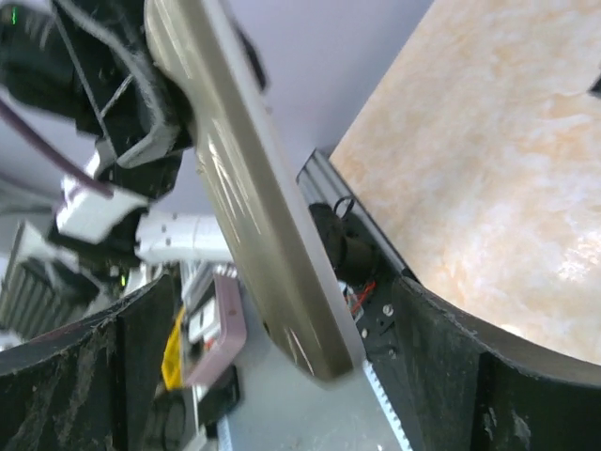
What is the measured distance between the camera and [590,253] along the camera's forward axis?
1.182ft

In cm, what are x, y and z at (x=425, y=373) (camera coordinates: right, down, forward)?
(3.5, 4.1, 11.3)

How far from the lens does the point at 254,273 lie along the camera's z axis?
0.127 metres

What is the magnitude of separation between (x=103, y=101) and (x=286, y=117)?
59.8 cm

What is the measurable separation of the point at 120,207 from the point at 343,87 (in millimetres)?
477

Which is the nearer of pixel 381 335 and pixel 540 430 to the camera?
pixel 540 430

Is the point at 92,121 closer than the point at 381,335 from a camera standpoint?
Yes

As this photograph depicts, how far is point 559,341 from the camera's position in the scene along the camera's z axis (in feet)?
1.177

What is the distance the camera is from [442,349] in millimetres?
101

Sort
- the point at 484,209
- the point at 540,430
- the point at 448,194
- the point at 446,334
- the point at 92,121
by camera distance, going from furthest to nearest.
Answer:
the point at 448,194 > the point at 484,209 > the point at 92,121 > the point at 446,334 > the point at 540,430

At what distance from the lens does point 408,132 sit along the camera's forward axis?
1.975ft

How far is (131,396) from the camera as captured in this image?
10.7 cm

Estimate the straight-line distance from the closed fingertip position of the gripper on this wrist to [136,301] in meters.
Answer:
0.054

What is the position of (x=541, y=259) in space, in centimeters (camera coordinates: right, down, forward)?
(23.2, 3.3, 39.3)

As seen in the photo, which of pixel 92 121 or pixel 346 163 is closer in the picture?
pixel 92 121

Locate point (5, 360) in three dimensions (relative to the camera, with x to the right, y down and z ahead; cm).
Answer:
(-5.5, 2.5, 7.4)

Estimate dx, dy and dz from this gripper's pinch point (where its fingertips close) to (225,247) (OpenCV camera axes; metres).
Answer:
(-0.086, 0.006, 0.352)

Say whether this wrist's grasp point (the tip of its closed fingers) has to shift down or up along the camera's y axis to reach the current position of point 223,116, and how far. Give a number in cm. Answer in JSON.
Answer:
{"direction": "up", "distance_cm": 5.2}

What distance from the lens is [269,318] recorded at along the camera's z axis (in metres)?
0.129

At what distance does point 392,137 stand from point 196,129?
54.2 cm

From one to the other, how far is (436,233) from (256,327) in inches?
16.30

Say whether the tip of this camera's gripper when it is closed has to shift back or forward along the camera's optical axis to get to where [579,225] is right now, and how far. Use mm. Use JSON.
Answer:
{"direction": "forward", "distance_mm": 225}

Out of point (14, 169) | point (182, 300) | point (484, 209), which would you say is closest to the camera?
point (484, 209)

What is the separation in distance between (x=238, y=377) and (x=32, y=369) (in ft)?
2.490

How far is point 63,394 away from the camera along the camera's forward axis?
0.074m

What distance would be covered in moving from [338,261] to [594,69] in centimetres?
33.5

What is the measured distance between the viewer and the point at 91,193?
405 millimetres
